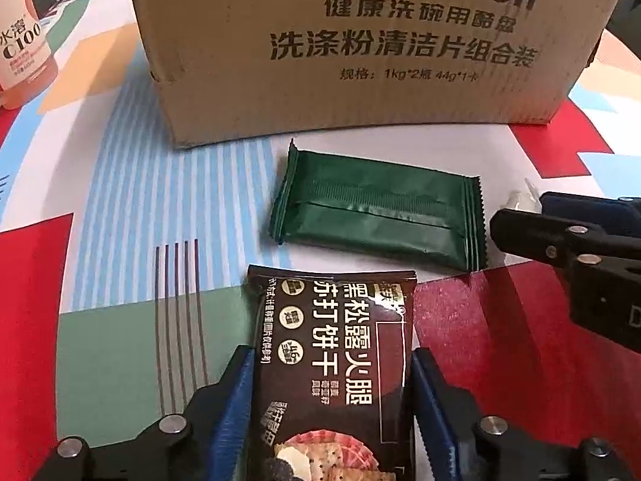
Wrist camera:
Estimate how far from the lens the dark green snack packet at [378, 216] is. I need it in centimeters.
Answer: Around 15.0 centimeters
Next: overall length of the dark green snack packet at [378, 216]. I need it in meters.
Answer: Around 0.092 meters
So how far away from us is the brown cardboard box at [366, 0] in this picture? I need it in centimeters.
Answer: Around 11.8 centimeters
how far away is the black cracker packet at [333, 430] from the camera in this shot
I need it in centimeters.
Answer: Around 10.1 centimeters
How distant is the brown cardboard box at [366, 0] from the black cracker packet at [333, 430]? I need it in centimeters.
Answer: Around 15.5 centimeters
